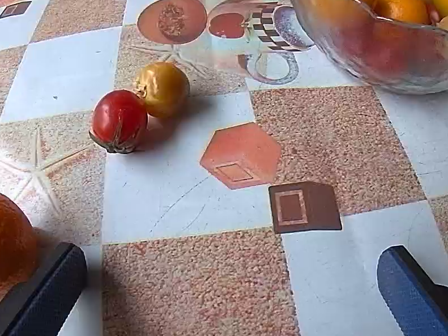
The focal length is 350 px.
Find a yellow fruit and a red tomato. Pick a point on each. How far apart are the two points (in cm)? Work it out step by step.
Yellow fruit: at (163, 89), depth ≈ 13.6 cm
Red tomato: at (119, 120), depth ≈ 12.8 cm
Gap in the image plane ≈ 2.0 cm
Depth gap = 13.6 - 12.8 = 0.8 cm
Total distance = √(gap in the image plane² + depth gap²) = √(2.0² + 0.8²) = 2.2 cm
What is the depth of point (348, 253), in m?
0.115
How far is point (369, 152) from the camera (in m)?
0.141
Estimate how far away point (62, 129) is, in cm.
14.7
